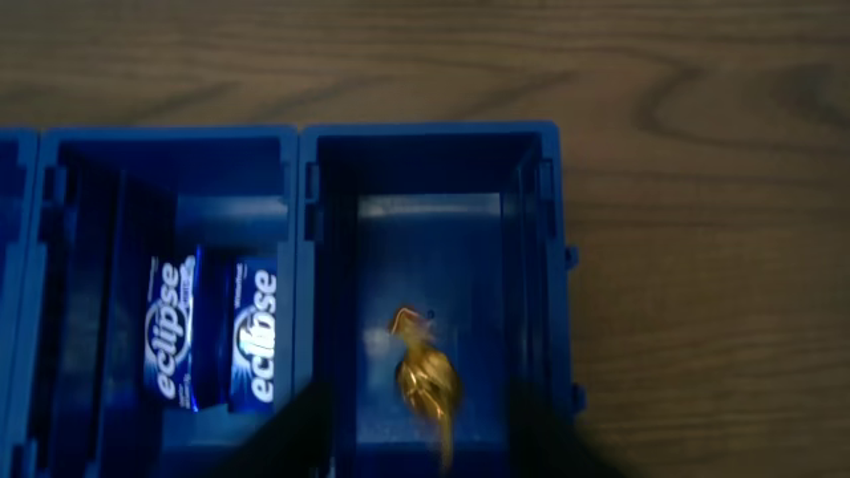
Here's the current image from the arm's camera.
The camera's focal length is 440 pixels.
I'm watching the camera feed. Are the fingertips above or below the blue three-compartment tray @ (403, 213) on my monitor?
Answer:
The fingertips appear below the blue three-compartment tray @ (403, 213) in the image.
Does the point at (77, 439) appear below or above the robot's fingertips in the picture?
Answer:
The point at (77, 439) appears below the robot's fingertips in the picture.
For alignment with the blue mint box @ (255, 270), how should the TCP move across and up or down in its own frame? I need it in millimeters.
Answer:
The alignment correction needed for the blue mint box @ (255, 270) in the end effector's frame is 83mm left and 38mm down.
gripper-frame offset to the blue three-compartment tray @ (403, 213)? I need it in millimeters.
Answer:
Move the gripper 14mm left, 25mm down and 145mm forward.
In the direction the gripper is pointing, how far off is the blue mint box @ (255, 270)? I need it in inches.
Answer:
About 4.1in along the axis.
